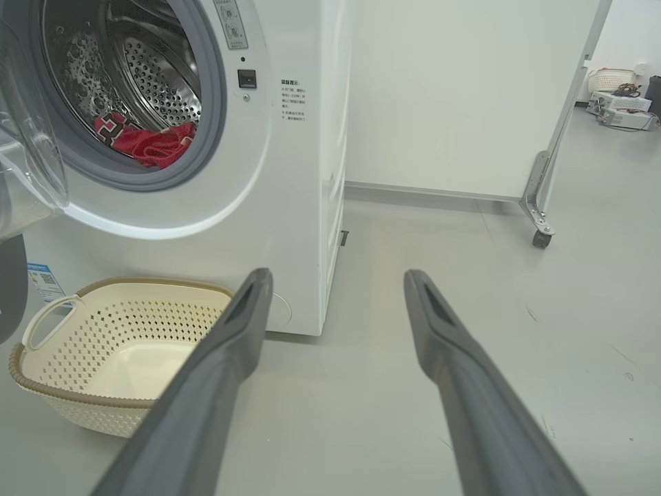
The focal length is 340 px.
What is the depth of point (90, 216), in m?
0.538
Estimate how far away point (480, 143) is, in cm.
97.2
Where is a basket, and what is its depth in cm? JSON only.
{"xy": [100, 369], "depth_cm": 57.2}
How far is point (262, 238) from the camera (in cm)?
51.5
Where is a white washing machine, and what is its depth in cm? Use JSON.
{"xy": [228, 64], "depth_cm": 39.6}
